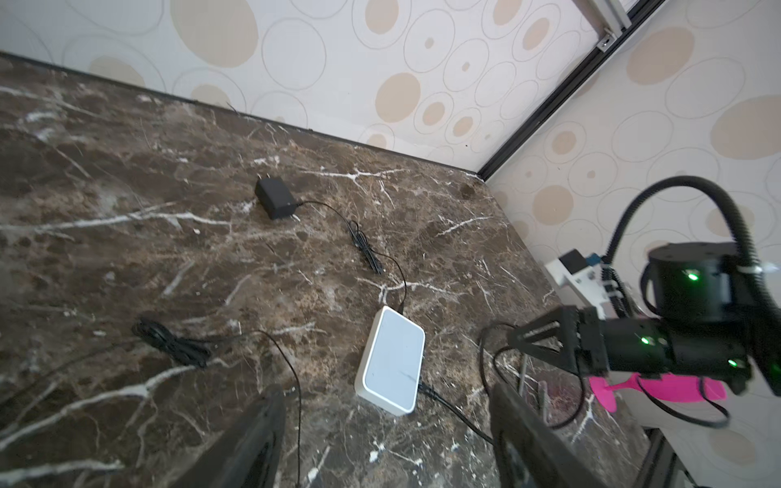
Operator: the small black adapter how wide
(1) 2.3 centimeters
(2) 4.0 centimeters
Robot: (2) 4.0 centimeters
